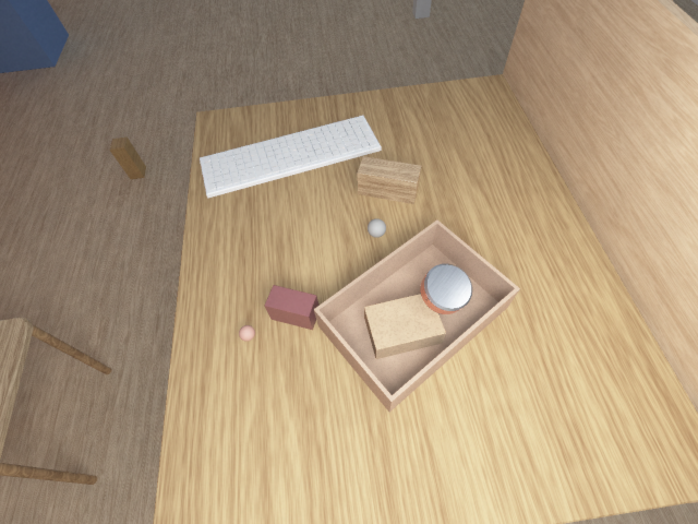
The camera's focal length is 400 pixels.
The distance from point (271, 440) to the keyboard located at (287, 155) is 641 mm.
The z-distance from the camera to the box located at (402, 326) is 691 mm.
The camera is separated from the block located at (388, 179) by 857 mm.
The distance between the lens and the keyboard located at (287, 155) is 979 mm.
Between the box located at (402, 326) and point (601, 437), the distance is 353 mm.
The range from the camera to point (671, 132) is 631 mm.
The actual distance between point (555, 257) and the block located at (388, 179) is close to 376 mm.
